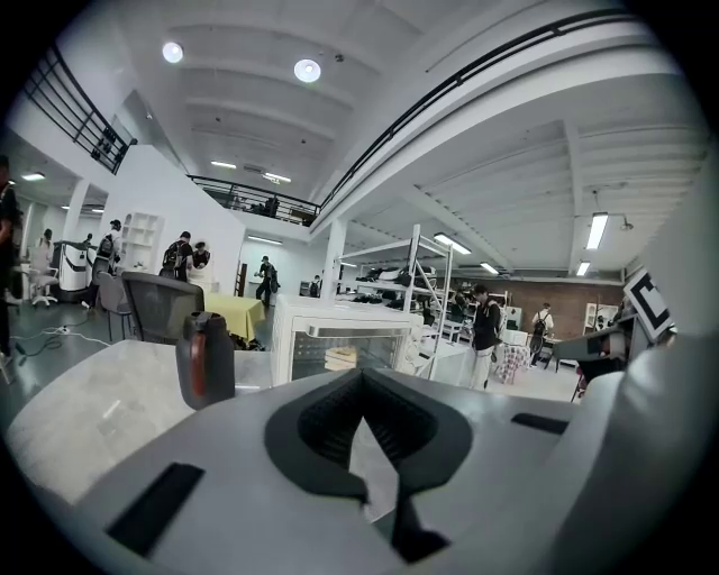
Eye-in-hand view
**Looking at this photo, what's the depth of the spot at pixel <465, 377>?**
It's about 224.2 cm away.

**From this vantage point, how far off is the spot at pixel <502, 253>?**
364.8 cm or so.

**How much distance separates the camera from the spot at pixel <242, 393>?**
The camera is 35.6 cm from the spot at pixel <242, 393>.

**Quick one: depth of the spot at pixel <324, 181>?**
It's about 532.8 cm away.

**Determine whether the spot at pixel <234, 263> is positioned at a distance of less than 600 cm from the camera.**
yes

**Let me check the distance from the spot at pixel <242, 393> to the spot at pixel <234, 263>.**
About 358.1 cm.

